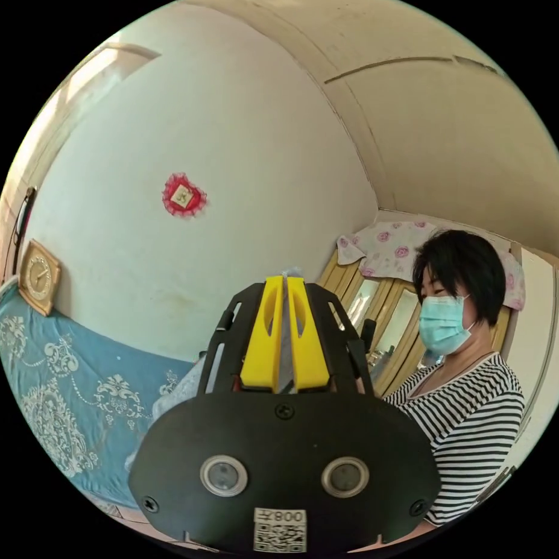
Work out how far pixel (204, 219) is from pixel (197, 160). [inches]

about 17.1 inches

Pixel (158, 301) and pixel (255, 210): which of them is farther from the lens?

pixel (255, 210)

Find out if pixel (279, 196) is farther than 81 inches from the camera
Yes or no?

no

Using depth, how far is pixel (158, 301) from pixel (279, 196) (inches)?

about 53.3 inches

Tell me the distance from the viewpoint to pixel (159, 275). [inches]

about 41.8 inches

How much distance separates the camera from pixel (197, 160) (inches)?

about 37.1 inches

